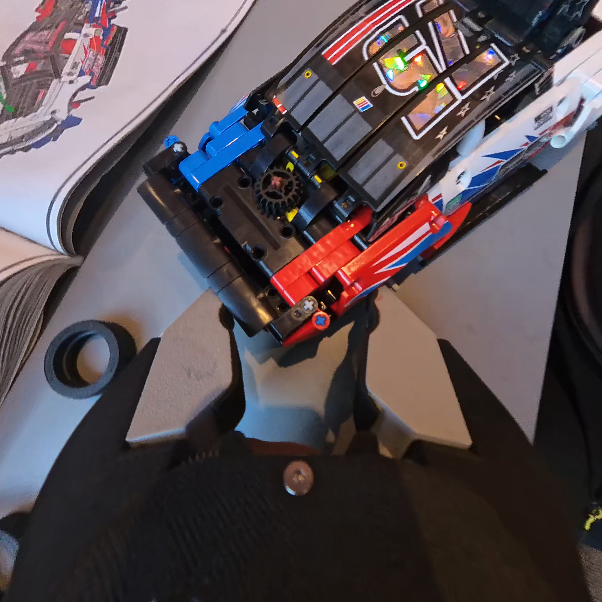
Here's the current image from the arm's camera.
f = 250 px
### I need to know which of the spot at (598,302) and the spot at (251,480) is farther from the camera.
the spot at (598,302)

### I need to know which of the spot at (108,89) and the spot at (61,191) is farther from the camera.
the spot at (108,89)

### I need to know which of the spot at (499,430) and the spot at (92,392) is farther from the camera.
the spot at (92,392)

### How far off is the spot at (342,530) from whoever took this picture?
0.043 m

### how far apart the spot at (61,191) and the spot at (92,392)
0.112 m

